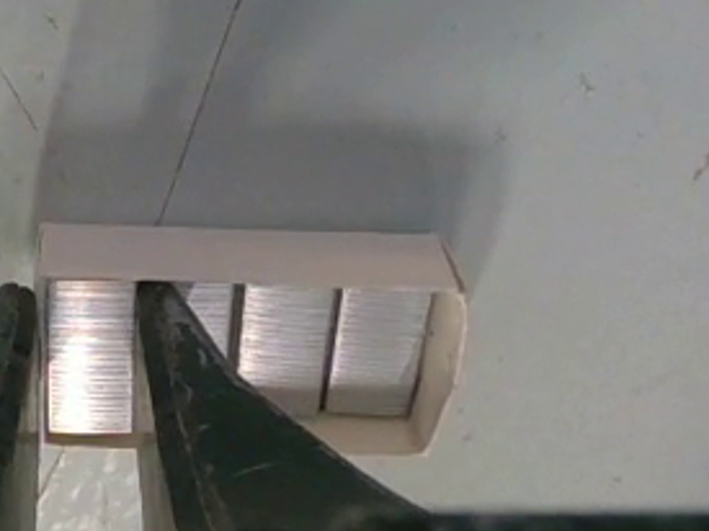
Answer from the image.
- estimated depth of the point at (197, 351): 5 inches
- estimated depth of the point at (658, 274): 7 inches
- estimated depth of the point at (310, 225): 6 inches
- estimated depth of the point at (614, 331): 7 inches
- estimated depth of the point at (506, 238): 6 inches
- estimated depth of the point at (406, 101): 6 inches
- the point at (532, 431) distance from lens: 7 inches
